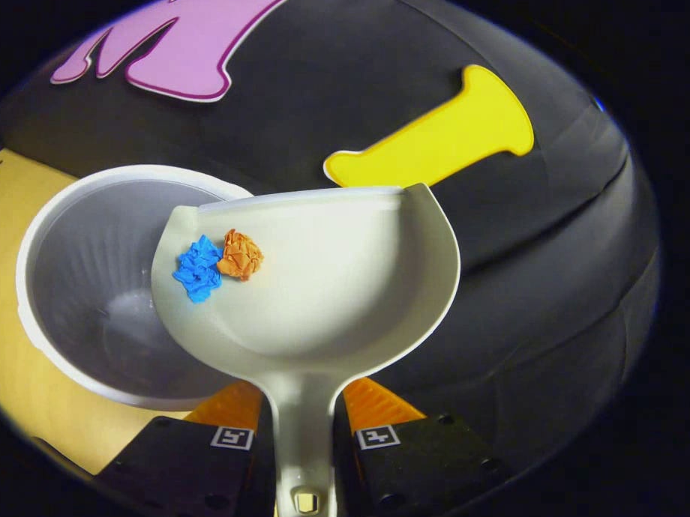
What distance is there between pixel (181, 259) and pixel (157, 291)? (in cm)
3.9 centimetres
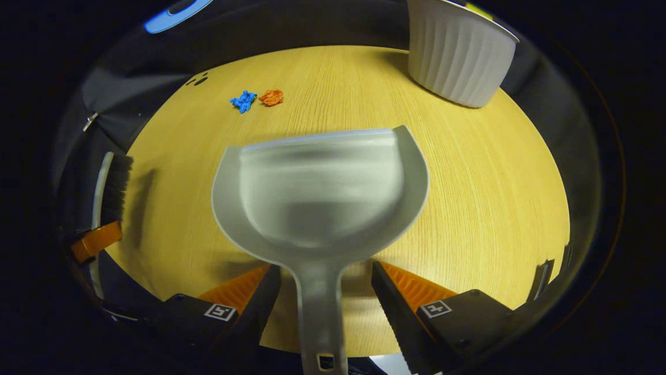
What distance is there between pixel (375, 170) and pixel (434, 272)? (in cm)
13.1 centimetres
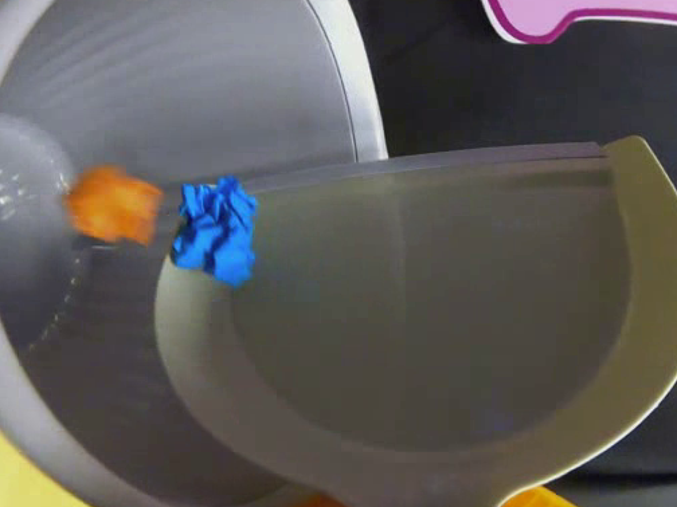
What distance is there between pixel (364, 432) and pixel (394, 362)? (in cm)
3.1 centimetres
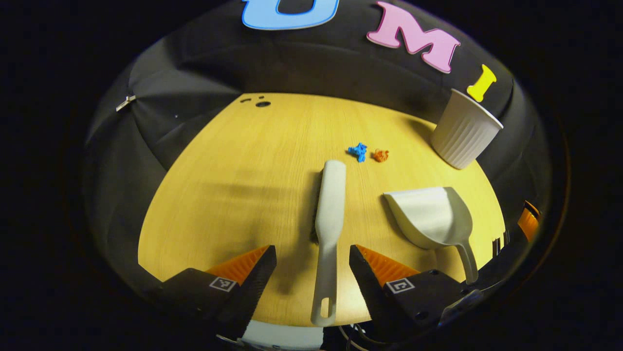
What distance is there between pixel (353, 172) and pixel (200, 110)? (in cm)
62.3 centimetres
